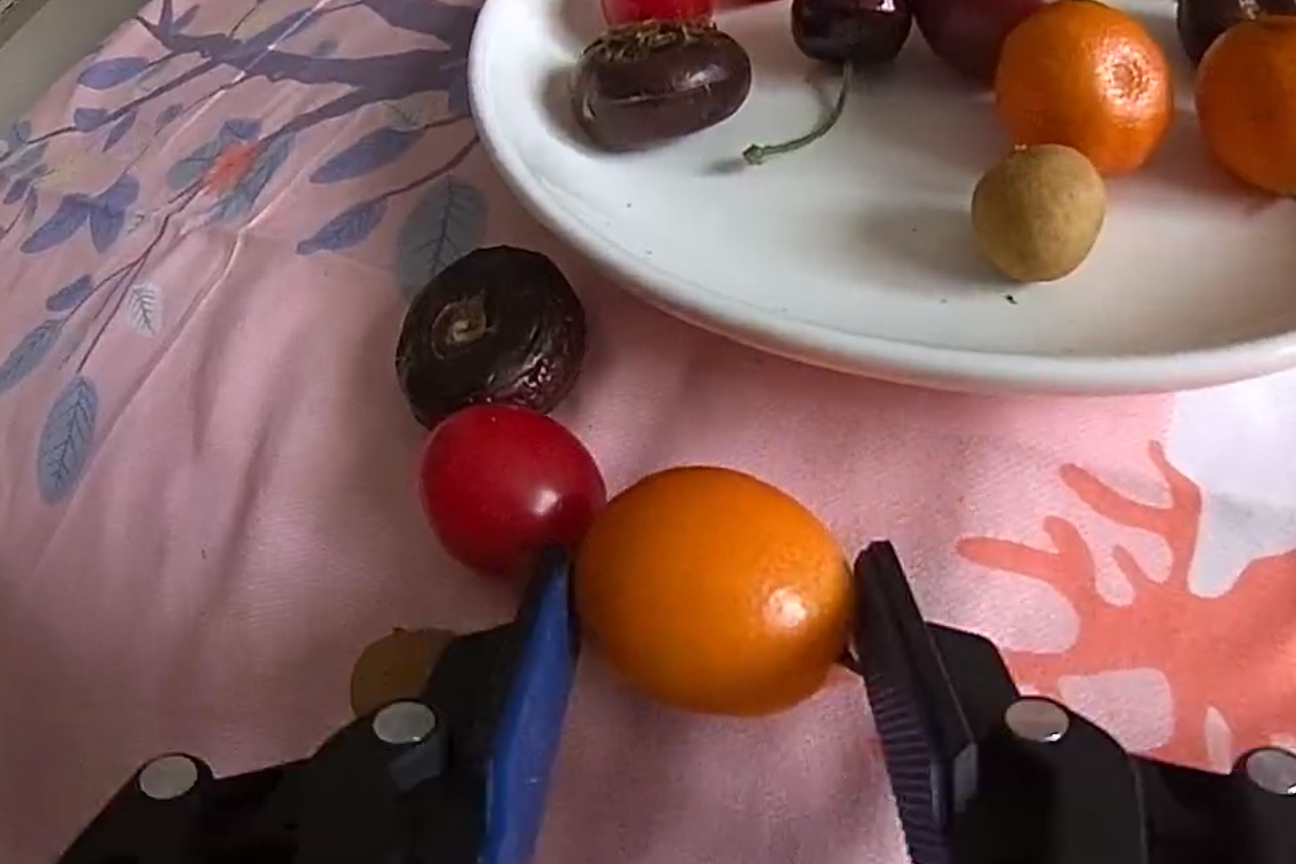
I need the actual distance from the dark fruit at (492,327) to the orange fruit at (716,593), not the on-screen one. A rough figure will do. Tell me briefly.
Straight line: 0.07 metres.

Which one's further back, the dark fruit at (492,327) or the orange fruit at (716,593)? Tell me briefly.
the dark fruit

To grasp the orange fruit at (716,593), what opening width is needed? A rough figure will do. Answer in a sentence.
It measures about 0.04 metres.

